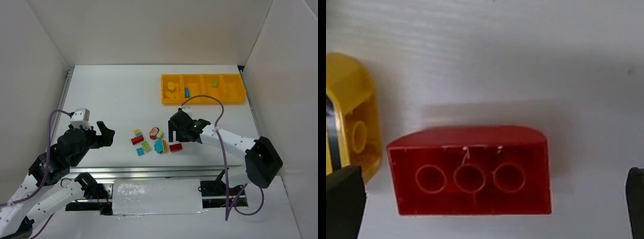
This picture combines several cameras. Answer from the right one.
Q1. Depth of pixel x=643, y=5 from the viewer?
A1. 17.6 centimetres

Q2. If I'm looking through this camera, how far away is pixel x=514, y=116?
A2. 20.0 centimetres

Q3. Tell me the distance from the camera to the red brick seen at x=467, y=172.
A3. 19.2 centimetres

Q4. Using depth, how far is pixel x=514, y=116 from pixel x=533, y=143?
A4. 2.4 centimetres

